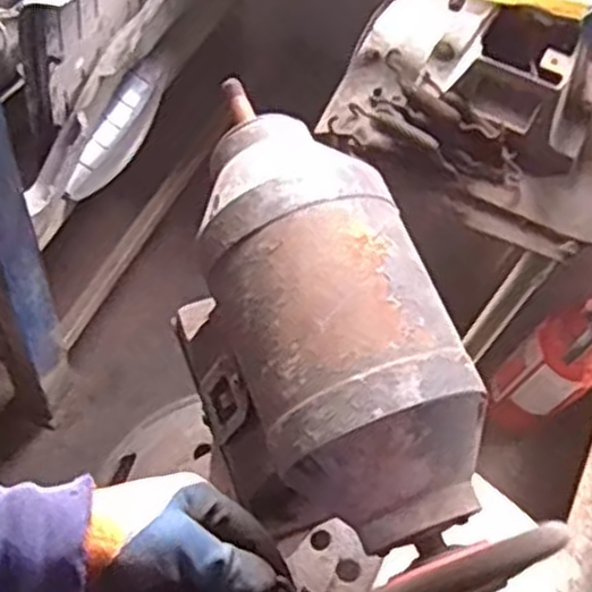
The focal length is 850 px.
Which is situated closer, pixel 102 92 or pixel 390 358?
pixel 390 358

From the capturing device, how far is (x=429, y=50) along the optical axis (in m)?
0.951

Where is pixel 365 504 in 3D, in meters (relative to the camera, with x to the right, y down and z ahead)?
(0.037, 0.110, 0.451)

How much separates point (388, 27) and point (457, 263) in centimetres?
42.0

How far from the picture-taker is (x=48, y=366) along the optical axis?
1.365 m

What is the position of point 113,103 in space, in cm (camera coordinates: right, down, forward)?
(-31.4, -33.1, 146.6)

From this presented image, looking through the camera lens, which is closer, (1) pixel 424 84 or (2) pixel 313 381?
(2) pixel 313 381

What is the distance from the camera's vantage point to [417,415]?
440mm

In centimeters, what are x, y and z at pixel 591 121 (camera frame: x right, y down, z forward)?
(31.2, -18.4, 92.5)

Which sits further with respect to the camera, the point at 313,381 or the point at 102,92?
the point at 102,92

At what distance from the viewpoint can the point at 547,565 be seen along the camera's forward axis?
1.352 m

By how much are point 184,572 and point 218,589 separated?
0.076 feet

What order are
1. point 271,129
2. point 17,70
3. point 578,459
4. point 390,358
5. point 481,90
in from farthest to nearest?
point 578,459
point 17,70
point 481,90
point 271,129
point 390,358

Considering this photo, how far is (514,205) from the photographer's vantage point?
0.882m

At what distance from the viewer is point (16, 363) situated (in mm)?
1387

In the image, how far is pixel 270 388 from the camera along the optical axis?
469 mm

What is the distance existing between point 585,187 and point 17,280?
0.715 metres

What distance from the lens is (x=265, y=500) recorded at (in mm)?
584

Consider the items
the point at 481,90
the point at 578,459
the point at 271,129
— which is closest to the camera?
the point at 271,129

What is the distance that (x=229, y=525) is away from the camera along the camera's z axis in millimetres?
489

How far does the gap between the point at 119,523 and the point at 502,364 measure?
113.2 cm

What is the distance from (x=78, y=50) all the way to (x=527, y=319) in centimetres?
81.5

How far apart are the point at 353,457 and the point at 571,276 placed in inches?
38.79
